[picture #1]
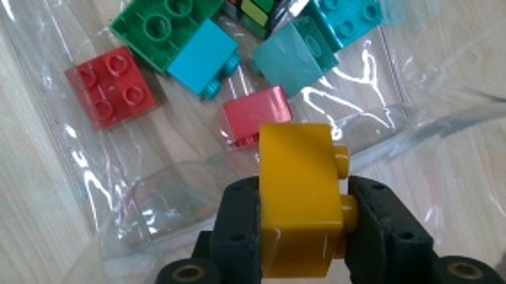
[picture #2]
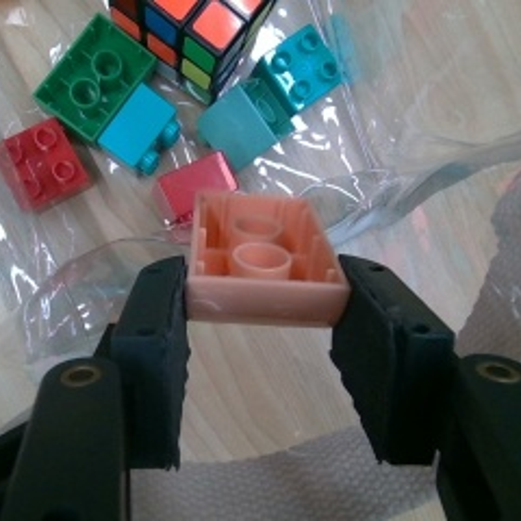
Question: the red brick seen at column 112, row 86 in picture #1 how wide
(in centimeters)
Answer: 3.1 cm

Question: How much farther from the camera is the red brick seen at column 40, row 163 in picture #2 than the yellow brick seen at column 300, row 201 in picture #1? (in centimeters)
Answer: 11.0 cm

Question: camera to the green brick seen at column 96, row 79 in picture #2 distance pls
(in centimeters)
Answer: 21.1 cm

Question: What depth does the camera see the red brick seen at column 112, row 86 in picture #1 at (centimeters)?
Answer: 18.7 cm

